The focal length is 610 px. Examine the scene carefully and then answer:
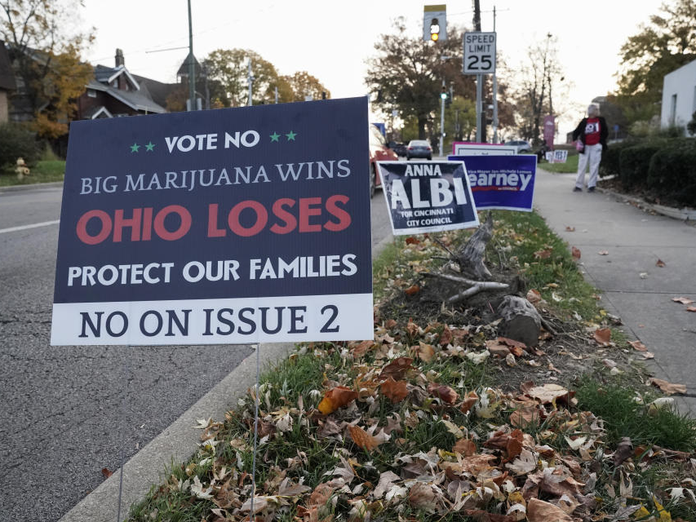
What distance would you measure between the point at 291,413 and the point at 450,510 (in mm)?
1015

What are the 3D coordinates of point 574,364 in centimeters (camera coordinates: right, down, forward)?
(135, 62, 356)

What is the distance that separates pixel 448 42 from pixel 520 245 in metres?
63.2

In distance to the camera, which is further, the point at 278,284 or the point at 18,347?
the point at 18,347

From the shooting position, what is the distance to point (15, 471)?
277 centimetres

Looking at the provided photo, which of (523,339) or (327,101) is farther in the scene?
(523,339)

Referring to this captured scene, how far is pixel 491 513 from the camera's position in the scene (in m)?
2.18

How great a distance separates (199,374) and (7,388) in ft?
3.60

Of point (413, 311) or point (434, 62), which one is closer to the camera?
point (413, 311)

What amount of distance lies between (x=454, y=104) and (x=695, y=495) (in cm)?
7391

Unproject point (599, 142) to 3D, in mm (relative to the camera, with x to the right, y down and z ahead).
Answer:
(5602, -2646, 13369)

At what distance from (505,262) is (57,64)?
39.9 metres

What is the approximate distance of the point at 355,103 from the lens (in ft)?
8.13

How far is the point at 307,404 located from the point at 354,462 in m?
0.61

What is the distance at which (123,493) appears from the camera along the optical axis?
98.7 inches

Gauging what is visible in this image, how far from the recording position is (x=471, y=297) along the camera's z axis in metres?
4.27

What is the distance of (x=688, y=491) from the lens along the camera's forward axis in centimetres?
231

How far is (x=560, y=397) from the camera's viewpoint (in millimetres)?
3062

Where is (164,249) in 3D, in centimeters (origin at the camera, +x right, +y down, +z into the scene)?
(-74, -5, 246)

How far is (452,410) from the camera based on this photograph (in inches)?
116

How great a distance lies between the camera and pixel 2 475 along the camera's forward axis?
2.75 metres

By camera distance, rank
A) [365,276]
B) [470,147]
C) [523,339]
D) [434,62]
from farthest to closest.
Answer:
1. [434,62]
2. [470,147]
3. [523,339]
4. [365,276]

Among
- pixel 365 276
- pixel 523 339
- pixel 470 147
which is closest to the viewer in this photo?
pixel 365 276
